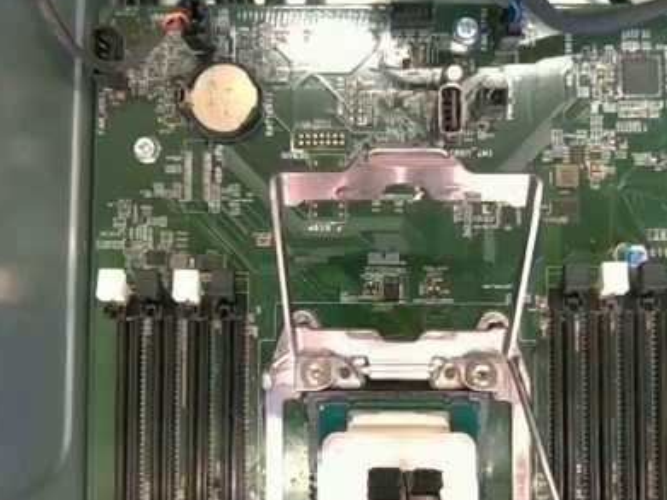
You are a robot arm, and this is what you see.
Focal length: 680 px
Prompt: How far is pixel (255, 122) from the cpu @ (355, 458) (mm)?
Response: 99 millimetres

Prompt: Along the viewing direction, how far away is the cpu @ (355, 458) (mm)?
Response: 184 millimetres

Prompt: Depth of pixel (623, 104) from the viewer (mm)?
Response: 194 millimetres

